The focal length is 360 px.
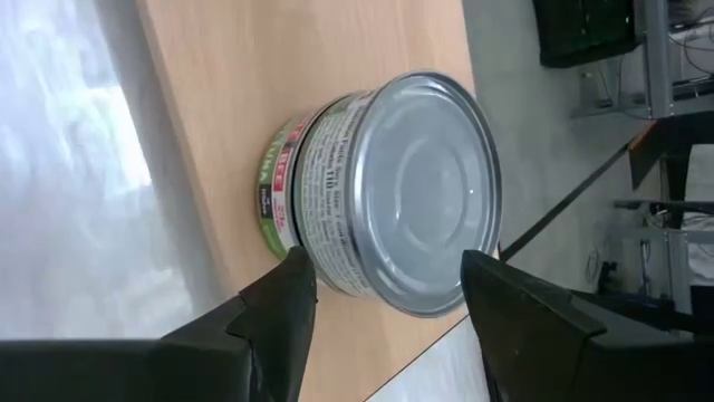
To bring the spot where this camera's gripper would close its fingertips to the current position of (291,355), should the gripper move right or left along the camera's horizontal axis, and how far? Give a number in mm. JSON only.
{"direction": "left", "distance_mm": 27}

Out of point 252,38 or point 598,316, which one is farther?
point 252,38

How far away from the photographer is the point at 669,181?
381.6 cm

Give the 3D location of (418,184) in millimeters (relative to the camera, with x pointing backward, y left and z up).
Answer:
(-122, -18, 6)

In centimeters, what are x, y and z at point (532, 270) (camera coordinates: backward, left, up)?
(-218.8, -101.4, -40.7)

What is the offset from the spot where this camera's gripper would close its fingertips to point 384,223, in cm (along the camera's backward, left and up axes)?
(-0.2, 0.5, 1.2)

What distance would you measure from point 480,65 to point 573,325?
1.966 m

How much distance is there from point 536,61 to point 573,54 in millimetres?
232

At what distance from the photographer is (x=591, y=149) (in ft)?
9.223

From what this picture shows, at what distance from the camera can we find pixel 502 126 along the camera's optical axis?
1953mm

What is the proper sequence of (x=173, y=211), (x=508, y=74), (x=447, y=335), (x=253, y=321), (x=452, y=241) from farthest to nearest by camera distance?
(x=508, y=74)
(x=447, y=335)
(x=173, y=211)
(x=452, y=241)
(x=253, y=321)

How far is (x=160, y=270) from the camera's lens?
0.556 feet

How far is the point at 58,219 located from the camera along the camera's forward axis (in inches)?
5.74

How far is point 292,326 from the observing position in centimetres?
7.9

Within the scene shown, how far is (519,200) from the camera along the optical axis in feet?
6.817

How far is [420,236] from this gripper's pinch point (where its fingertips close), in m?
0.017

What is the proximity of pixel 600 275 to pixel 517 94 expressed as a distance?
1.882m

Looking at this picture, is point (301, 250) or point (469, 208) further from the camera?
point (469, 208)

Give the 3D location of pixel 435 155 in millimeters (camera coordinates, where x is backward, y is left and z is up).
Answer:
(-126, -25, 17)

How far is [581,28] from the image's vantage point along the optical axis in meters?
2.093

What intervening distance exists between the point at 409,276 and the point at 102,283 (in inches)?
5.29

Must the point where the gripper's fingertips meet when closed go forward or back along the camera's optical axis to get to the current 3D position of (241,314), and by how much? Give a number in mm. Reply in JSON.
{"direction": "back", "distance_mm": 42}

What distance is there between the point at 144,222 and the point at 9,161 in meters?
0.051

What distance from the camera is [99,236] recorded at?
0.508 ft

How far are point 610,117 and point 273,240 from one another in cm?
321.9

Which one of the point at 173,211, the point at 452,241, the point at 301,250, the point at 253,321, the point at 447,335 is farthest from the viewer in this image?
the point at 447,335

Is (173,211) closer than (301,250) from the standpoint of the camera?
No
